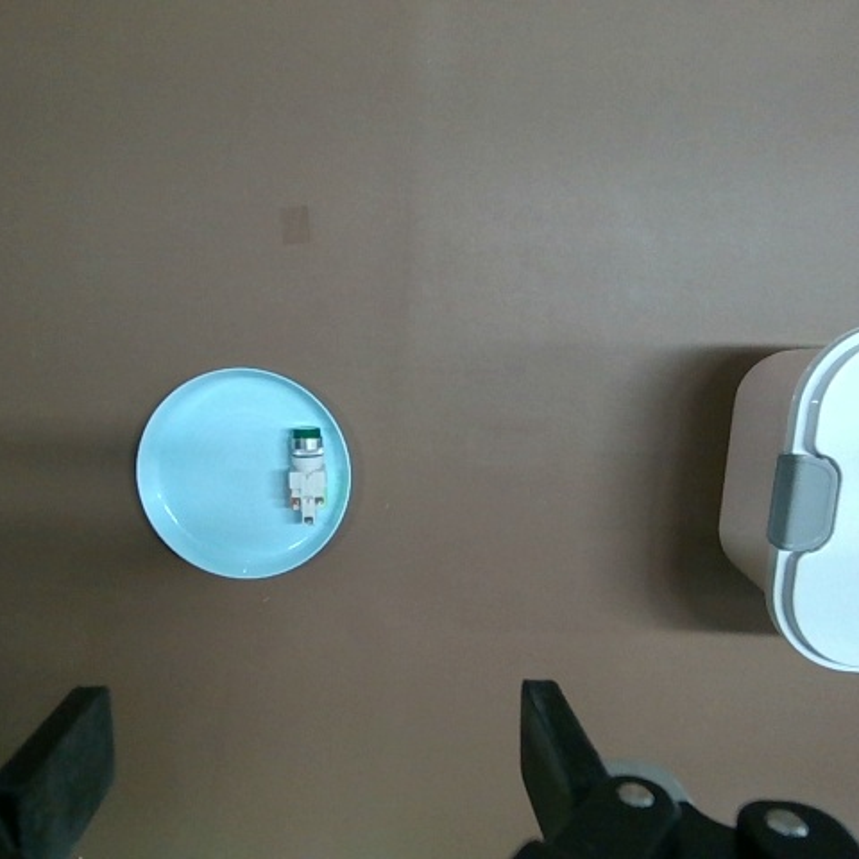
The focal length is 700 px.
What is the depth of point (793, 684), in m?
0.634
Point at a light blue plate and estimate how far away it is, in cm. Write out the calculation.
Position in the image: (212, 464)
Opposite edges: (136, 473), (349, 473)
Size in the image = 349 - 136 = 213 px
Physical size ≈ 18.6 cm
Depth = focal length · physical size / size in the image = 700 · 18.6 / 213 = 61.1 cm
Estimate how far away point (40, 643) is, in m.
0.643
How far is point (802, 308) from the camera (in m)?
0.583
